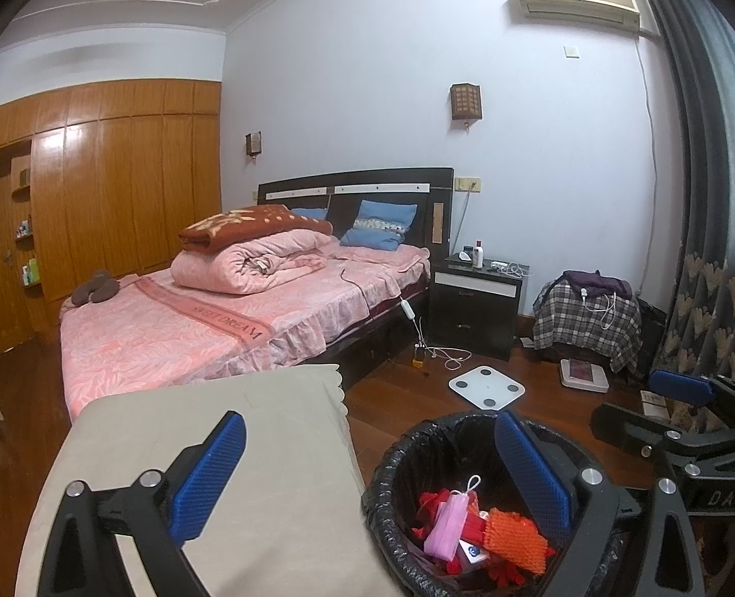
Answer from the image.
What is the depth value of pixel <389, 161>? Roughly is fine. 2.0 meters
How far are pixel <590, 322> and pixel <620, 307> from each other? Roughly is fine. 0.2 meters
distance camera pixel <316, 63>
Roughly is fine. 2.1 meters
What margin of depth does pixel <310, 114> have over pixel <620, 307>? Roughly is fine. 1.1 meters
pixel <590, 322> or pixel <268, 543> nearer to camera pixel <268, 543>
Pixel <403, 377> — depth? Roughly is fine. 1.5 meters
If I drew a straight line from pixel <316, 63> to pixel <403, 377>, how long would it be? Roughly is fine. 2.6 meters
